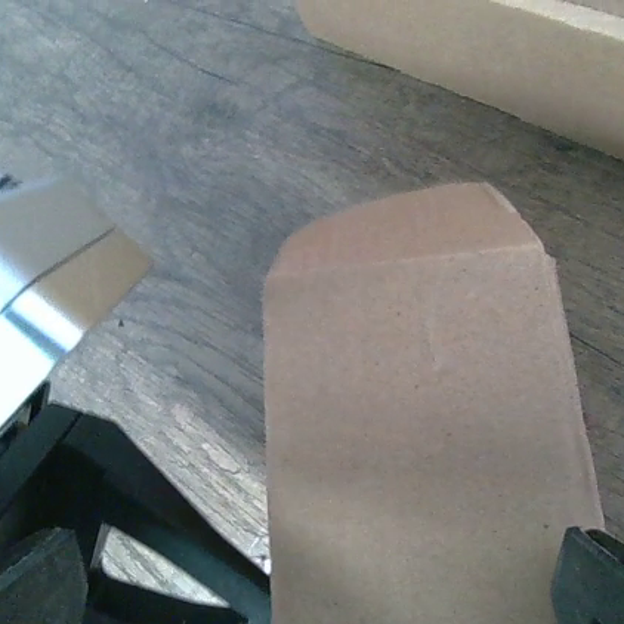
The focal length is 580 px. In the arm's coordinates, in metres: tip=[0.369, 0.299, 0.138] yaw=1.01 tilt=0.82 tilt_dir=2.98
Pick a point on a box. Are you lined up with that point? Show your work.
Box: pixel (429, 466)
Where the gripper would land, going straight down: (360, 558)
Offset right in the picture: about 0.015 m
Offset up in the picture: about 0.018 m
Picture right, in the arm's axes = (cos(yaw), sin(yaw)) = (cos(1.01), sin(1.01)) = (0.532, 0.847)
Picture up, in the arm's axes = (-sin(yaw), cos(yaw)) = (-0.847, 0.532)
Move = offset right * picture right + offset up * picture up = 0.015 * (0.532, 0.847) + 0.018 * (-0.847, 0.532) = (-0.007, 0.022) m
Target = tip + move = (0.369, 0.299) + (-0.007, 0.022) = (0.362, 0.321) m
Length of the move = sqrt((-0.007)^2 + 0.022^2) = 0.023 m
Lined up (within 0.02 m)? 0.023 >= 0.02, so no
